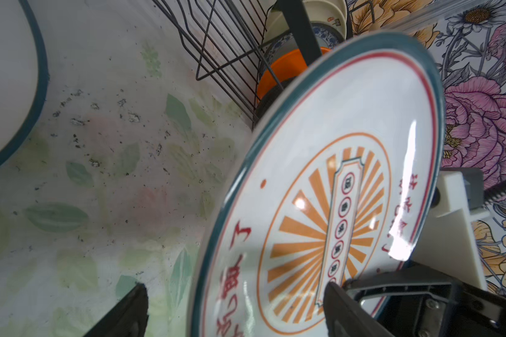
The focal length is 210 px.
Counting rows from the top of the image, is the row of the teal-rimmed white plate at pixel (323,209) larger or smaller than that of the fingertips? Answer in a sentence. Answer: The row number is smaller for the teal-rimmed white plate at pixel (323,209).
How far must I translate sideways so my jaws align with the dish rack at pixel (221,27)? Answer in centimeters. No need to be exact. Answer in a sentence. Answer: The arm's lateral step to align the jaws with the dish rack at pixel (221,27) is 2 centimeters left.
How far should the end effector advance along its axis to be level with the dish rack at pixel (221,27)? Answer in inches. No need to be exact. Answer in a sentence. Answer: Only counting the approach direction, the dish rack at pixel (221,27) is forward of the fingertip plane by 13 inches.
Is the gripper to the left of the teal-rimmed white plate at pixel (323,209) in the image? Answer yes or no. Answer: yes
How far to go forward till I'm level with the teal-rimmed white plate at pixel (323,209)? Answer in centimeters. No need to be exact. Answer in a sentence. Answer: Looking down the gripper's axis, the fingertips are behind the teal-rimmed white plate at pixel (323,209) by 2 centimeters.
